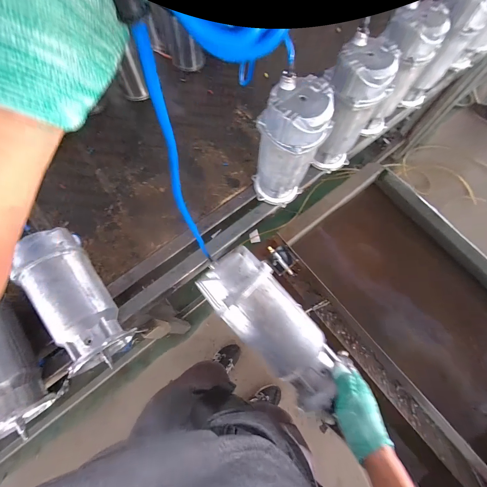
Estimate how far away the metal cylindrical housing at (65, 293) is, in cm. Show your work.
Edges: (30, 233), (110, 366)
Physical size ≈ 33.3 cm
Size in pixels = √((110 - 30)² + (366 - 233)²) = 155 px
Focal length ≈ 250 px
Depth = focal length · physical size / size in pixels = 250 · 33.3 / 155 = 53.7 cm
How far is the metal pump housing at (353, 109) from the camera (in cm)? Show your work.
Edges: (380, 37), (317, 169)
Physical size ≈ 37.0 cm
Size in pixels = √((380 - 317)² + (169 - 37)²) = 146 px
Depth = focal length · physical size / size in pixels = 250 · 37.0 / 146 = 63.4 cm
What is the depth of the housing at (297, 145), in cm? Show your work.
Edges: (318, 76), (257, 198)
Physical size ≈ 31.9 cm
Size in pixels = √((318 - 257)² + (198 - 76)²) = 136 px
Depth = focal length · physical size / size in pixels = 250 · 31.9 / 136 = 58.6 cm
